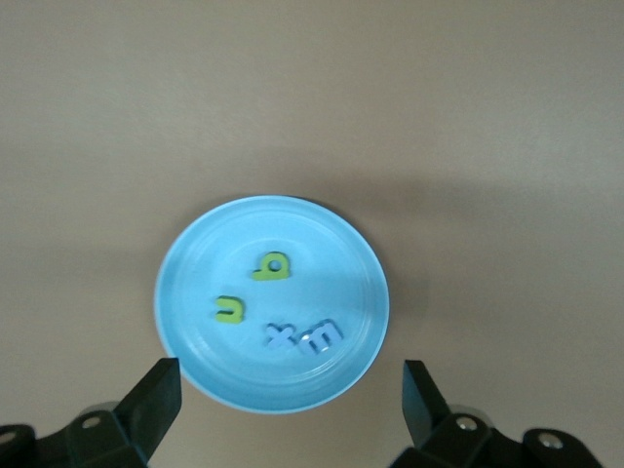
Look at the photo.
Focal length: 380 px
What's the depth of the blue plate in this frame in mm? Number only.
342
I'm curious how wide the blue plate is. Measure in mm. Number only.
199
